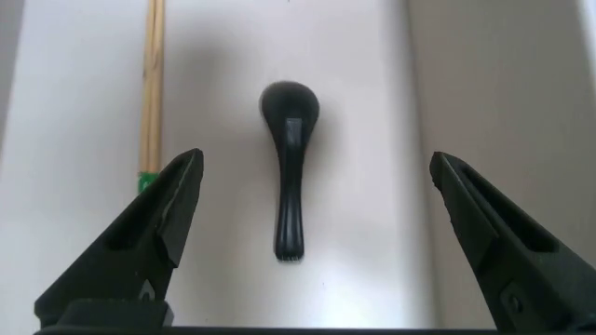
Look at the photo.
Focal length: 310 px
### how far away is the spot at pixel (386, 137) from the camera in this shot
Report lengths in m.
Somewhere near 0.263 m.

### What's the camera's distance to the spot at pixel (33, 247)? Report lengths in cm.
Close to 21.7 cm.

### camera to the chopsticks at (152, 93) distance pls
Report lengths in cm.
I'd estimate 21.6 cm.

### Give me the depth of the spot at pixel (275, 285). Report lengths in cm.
I'd say 23.6 cm.

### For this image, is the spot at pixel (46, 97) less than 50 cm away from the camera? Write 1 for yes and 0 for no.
1

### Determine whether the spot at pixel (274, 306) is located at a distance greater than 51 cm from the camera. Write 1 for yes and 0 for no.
0

